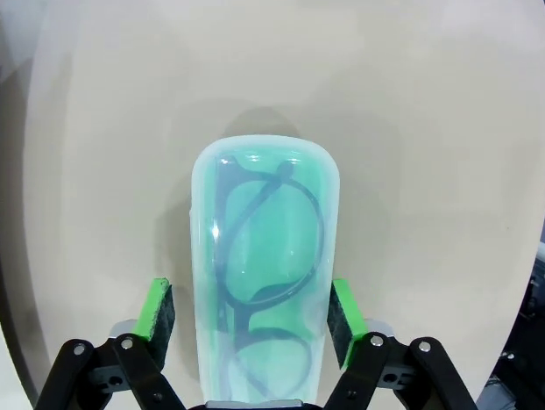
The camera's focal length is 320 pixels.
Q: Depth of the point at [436, 386] from the viewer? Tell me briefly.
A: Approximately 7 cm.
Q: Based on this photo, what's the distance between the point at [39, 336] and the point at [436, 386]? Tell me briefly.
A: Around 22 cm.
Q: Compute the depth of the point at [331, 391] in camera coordinates. Tell me briefly.
A: Looks like 17 cm.
Q: What's the z-distance of the point at [69, 385] from the camera? Tell me briefly.
A: Around 7 cm.
Q: Of the point at [10, 118] and the point at [39, 336], which has the smaller depth? Tell me briefly.
A: The point at [10, 118] is in front.
